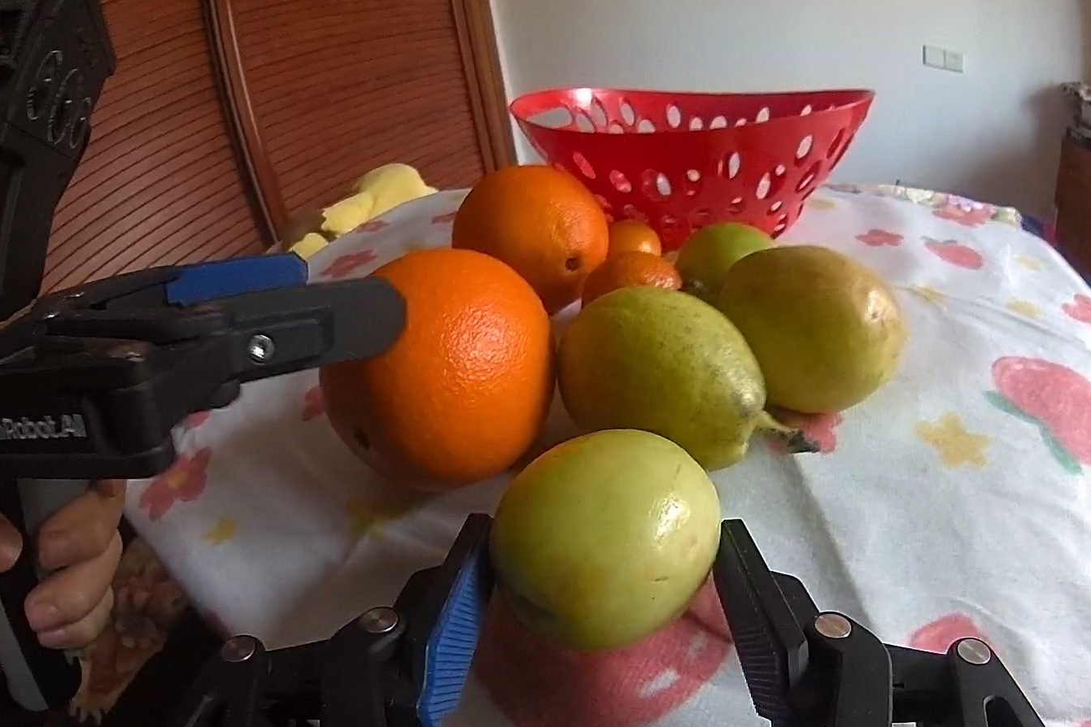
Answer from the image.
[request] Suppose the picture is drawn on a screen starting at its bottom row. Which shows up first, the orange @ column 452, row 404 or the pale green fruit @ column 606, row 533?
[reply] the pale green fruit
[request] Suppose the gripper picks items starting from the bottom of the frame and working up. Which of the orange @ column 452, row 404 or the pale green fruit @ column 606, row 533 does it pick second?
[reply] the orange
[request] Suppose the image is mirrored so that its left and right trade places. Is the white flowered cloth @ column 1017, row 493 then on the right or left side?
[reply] left
